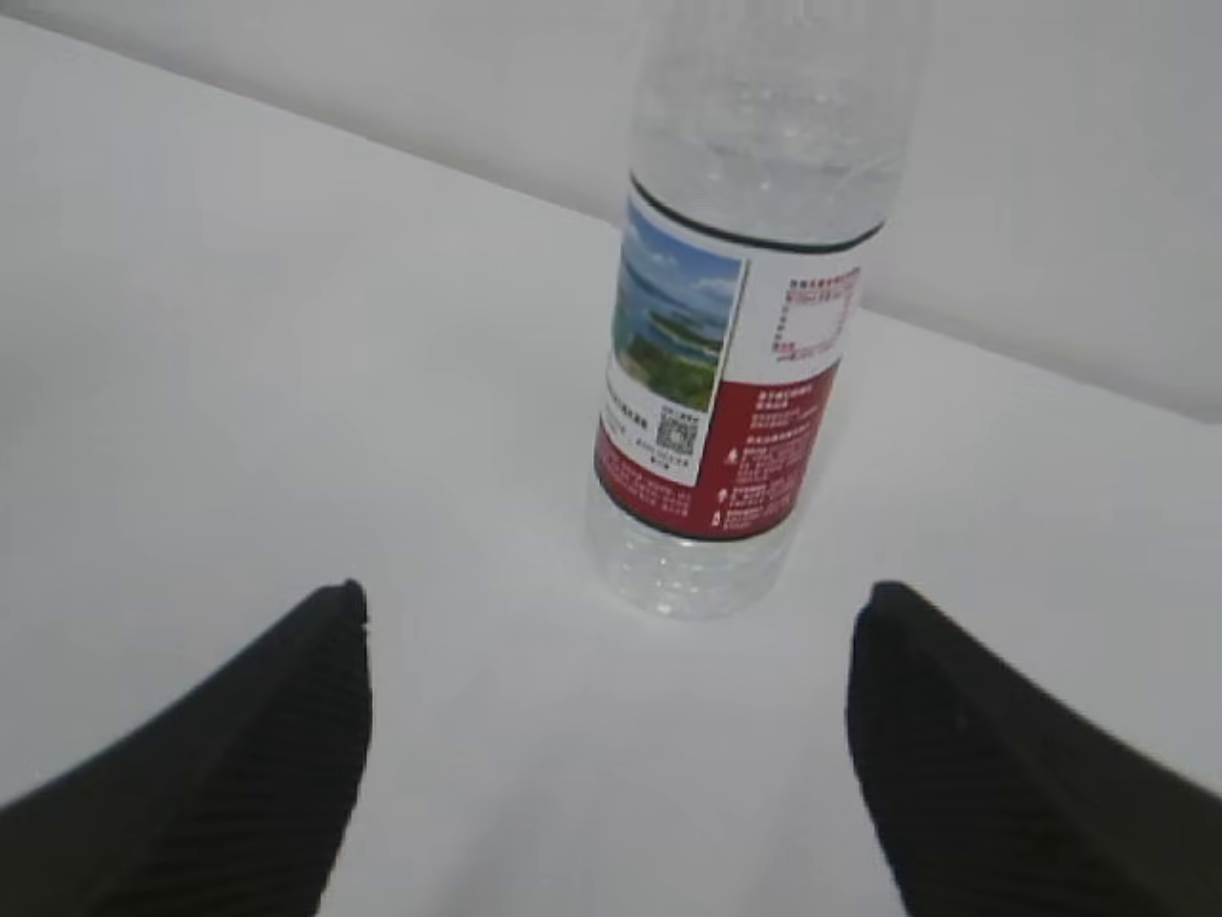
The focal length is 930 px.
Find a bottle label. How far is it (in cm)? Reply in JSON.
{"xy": [728, 333], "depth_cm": 22.1}
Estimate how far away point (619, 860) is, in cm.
22.0
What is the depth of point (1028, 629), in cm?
29.4
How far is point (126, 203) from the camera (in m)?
0.44
